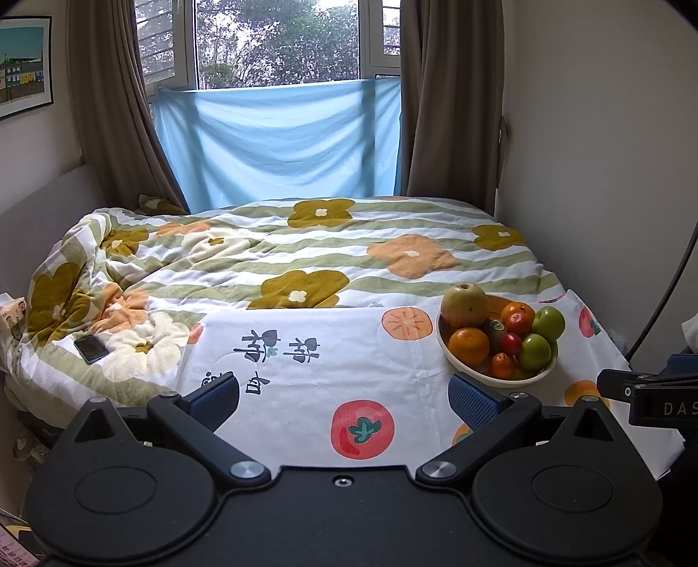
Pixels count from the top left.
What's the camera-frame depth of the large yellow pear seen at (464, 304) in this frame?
43.6 centimetres
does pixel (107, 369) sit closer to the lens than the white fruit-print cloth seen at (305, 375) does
No
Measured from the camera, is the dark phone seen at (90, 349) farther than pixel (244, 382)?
Yes
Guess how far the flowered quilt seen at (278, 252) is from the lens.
111.1 centimetres
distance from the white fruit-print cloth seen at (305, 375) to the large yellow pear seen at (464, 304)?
24.3 centimetres
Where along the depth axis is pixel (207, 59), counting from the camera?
122.1 centimetres
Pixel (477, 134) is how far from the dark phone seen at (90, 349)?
182.5 centimetres
